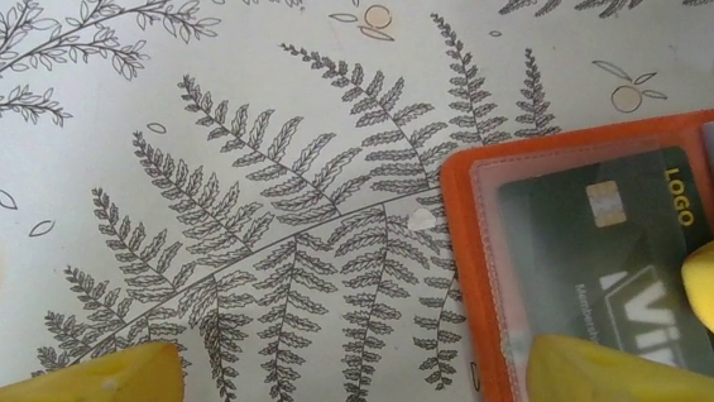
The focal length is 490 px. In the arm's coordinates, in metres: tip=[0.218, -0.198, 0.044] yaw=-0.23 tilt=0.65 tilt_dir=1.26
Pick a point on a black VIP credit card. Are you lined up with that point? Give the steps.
Black VIP credit card: pixel (600, 233)
Going straight down, the gripper lands at: (346, 342)
Offset right in the picture ≈ 0.065 m
Offset up in the picture ≈ 0.025 m
Picture right, in the arm's axes = (cos(yaw), sin(yaw)) = (cos(-0.23), sin(-0.23)) = (0.974, -0.228)
Picture up, in the arm's axes = (-sin(yaw), cos(yaw)) = (0.228, 0.974)
Move = offset right × picture right + offset up × picture up = 0.065 × (0.974, -0.228) + 0.025 × (0.228, 0.974) = (0.069, 0.010) m
Target = tip + move = (0.218, -0.198) + (0.069, 0.010) = (0.287, -0.188) m
Distance to move = √(0.069² + 0.010²) = 0.070 m
Lined up (within 0.02 m)? 0.070 ≥ 0.02, so no
